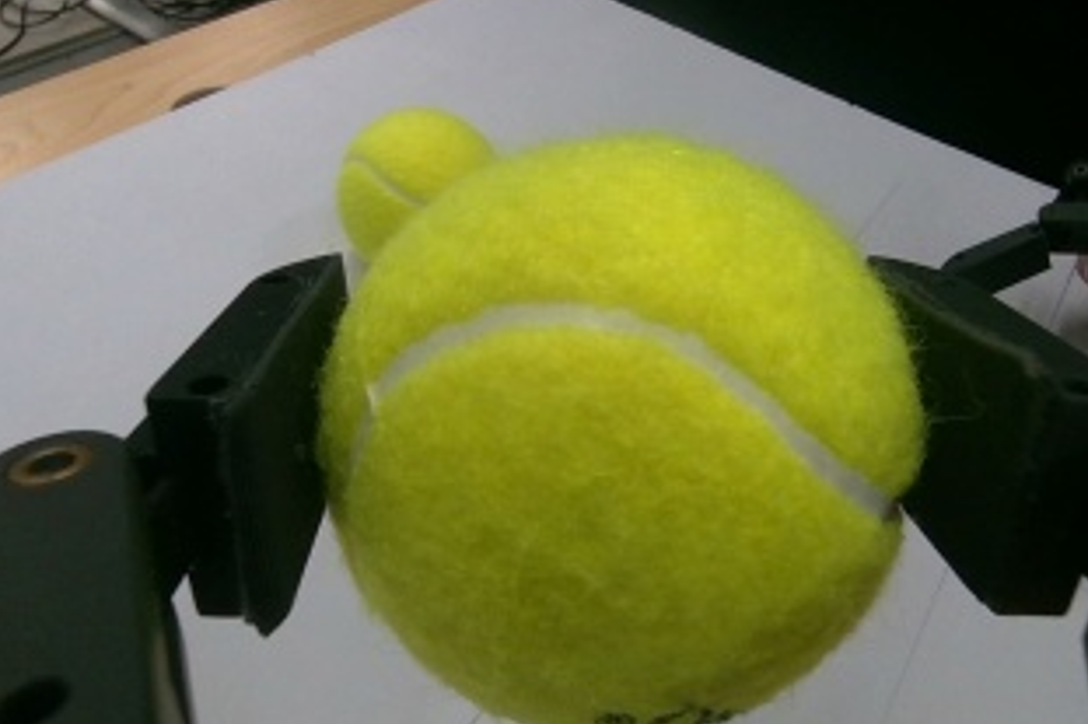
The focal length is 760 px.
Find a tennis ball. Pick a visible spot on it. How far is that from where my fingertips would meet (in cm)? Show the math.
Where the fingertips would meet: at (585, 341), depth ≈ 10.8 cm
Tennis ball: at (620, 417), depth ≈ 7.2 cm
Ahead = object depth - fingertip depth = 7.2 - 10.8 = -3.6 cm
Right of the fingertips ≈ 0.2 cm
Down from the fingertips ≈ 0.9 cm
Distance = √(ahead² + right² + down²) = √((-3.6)² + 0.2² + 0.9²) = 3.7 cm
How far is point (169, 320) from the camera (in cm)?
28.5
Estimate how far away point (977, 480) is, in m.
0.086
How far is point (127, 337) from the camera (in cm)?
27.8
